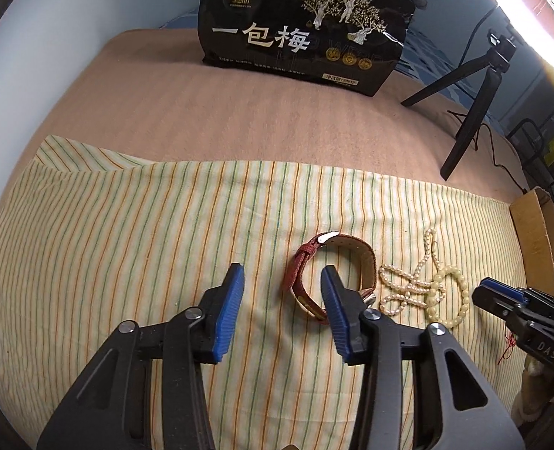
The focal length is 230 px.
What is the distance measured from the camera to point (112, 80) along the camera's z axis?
194 mm

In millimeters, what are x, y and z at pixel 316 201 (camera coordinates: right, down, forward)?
(29, -17, 167)

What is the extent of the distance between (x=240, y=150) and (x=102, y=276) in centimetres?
14.4

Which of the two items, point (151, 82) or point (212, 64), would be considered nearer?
point (151, 82)

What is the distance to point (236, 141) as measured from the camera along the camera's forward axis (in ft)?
0.594

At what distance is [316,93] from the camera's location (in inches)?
9.01

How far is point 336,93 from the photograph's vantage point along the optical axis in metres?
0.236

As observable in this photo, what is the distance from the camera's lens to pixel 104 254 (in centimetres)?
12.5

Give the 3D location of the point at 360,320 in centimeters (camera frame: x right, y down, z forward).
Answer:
(3.1, 3.6, 7.7)

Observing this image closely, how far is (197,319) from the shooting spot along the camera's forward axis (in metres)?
0.075

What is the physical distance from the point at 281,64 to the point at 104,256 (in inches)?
10.32

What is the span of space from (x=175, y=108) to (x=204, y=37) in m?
0.103

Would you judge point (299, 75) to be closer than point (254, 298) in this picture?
No

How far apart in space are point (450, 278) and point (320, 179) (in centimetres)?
15.3

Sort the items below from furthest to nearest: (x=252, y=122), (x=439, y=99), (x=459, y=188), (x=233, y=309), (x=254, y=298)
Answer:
1. (x=439, y=99)
2. (x=459, y=188)
3. (x=252, y=122)
4. (x=254, y=298)
5. (x=233, y=309)

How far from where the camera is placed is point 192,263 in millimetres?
136

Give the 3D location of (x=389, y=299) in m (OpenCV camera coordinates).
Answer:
(0.081, 0.055, 0.146)

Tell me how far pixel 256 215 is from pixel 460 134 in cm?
25.3

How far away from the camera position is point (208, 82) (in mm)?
210

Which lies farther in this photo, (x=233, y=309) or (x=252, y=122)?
(x=252, y=122)

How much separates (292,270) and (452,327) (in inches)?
6.32

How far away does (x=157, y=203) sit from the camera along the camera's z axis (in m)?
0.146

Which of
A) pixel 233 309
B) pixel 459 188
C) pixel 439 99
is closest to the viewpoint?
pixel 233 309
